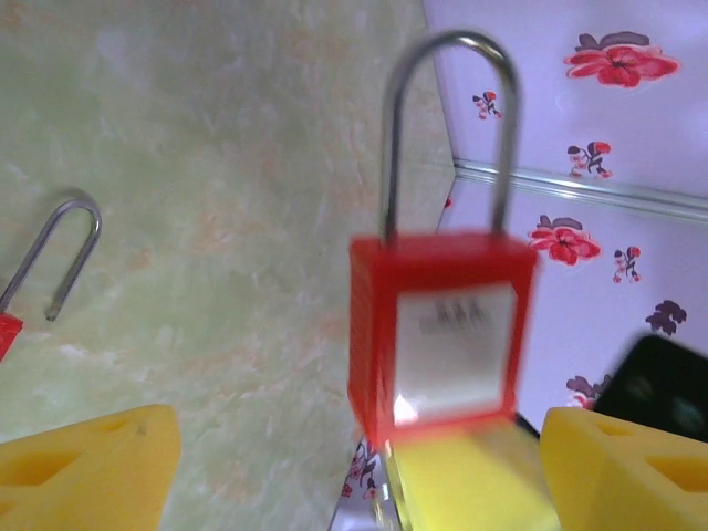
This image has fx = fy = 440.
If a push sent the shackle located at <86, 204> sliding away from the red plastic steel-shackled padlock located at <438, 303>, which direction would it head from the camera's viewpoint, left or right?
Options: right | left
left
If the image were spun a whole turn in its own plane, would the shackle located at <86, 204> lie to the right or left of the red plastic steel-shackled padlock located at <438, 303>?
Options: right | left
left
